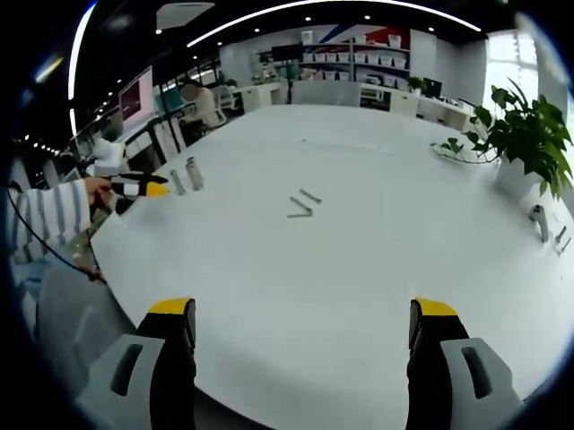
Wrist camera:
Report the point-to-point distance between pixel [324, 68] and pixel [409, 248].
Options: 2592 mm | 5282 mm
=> 5282 mm
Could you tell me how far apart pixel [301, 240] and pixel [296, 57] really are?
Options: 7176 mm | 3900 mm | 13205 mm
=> 3900 mm
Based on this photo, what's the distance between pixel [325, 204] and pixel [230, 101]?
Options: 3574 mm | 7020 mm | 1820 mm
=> 3574 mm
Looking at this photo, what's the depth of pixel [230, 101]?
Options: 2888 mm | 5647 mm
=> 2888 mm
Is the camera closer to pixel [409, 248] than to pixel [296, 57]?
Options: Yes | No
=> Yes
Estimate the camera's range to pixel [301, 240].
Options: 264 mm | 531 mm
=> 264 mm
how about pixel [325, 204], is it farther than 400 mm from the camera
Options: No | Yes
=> No
